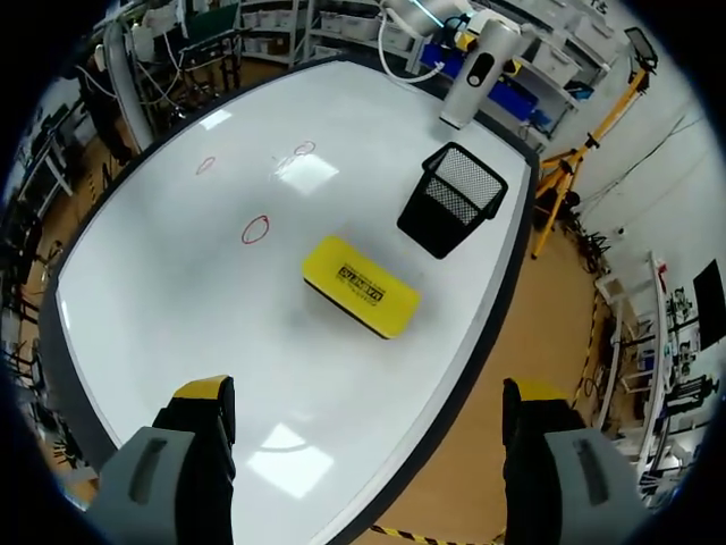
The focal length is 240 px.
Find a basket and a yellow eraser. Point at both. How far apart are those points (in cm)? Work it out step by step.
Basket: pixel (459, 193), depth: about 18.7 cm
Yellow eraser: pixel (342, 273), depth: about 21.7 cm
Gap across the image: about 12.4 cm
Depth gap = 21.7 - 18.7 = 3.0 cm
Straight-line distance = sqrt(gap across the image^2 + depth gap^2) = sqrt(12.4^2 + 3.0^2) = 12.8 cm
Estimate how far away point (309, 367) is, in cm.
20.6
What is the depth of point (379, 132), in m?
0.345
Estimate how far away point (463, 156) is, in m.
0.216
